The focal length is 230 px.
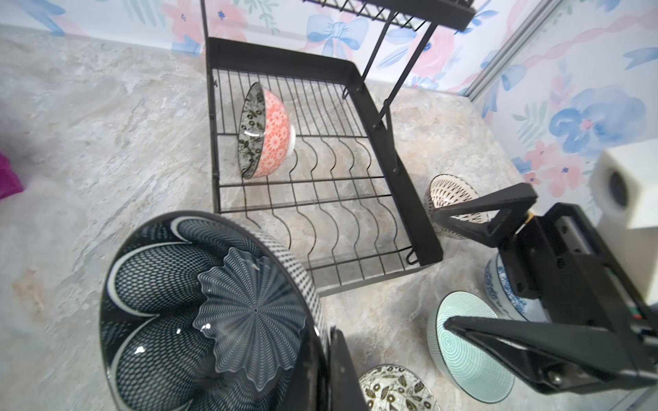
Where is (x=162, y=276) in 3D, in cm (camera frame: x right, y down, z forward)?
(-8.0, 3.1, 11.4)

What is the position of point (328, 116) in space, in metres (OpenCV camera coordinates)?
(0.008, -0.172, 0.458)

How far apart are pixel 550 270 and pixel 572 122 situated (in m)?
0.614

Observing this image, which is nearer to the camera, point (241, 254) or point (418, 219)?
point (241, 254)

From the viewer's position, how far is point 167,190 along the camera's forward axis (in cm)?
30.8

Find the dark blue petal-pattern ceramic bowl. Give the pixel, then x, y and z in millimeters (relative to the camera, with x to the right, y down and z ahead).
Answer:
(198, 313), at (-70, 55, 128)

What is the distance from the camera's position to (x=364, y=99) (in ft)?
1.482

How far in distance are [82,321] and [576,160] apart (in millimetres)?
926

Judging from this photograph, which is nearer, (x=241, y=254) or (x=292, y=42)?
(x=241, y=254)

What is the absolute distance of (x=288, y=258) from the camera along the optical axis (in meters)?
0.080

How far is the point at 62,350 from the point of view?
0.213 m

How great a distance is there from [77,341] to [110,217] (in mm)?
125

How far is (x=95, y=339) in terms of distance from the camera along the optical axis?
22.3 centimetres

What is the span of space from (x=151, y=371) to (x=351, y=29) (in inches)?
24.59

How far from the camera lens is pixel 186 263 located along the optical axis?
11.8 cm

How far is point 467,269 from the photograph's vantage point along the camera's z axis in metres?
0.398

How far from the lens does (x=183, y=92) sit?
0.392 metres

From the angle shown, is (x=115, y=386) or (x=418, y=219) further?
(x=418, y=219)
